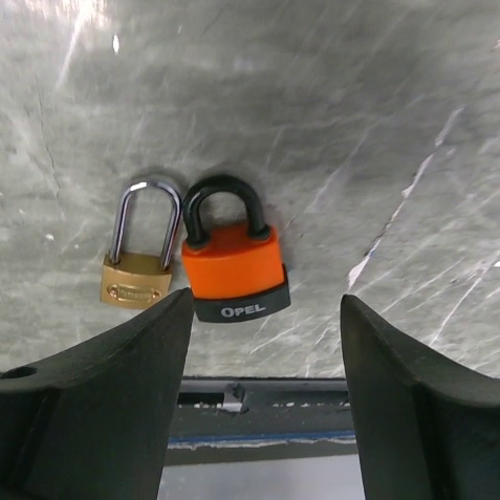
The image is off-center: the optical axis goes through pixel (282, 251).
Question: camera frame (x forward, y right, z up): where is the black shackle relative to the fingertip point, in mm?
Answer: (11, -20, 43)

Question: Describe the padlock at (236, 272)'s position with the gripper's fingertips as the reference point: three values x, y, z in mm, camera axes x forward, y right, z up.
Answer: (28, -14, 9)

